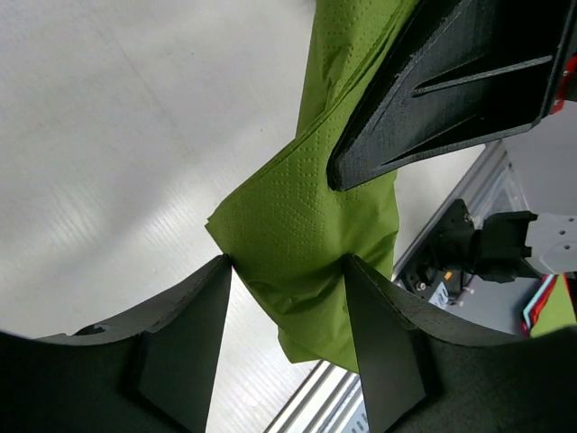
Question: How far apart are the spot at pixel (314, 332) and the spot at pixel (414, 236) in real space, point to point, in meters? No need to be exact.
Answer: Roughly 0.42 m in a straight line.

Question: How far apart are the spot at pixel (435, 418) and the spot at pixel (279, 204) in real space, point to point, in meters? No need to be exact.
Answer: Roughly 0.07 m in a straight line.

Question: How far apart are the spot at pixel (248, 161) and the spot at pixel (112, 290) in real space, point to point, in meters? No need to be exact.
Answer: Roughly 0.18 m in a straight line.

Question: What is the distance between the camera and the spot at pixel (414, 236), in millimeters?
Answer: It's about 534 mm away.

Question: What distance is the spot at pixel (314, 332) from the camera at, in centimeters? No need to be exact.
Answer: Estimated at 15 cm.

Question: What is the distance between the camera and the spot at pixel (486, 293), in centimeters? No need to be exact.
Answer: That's 64 cm.

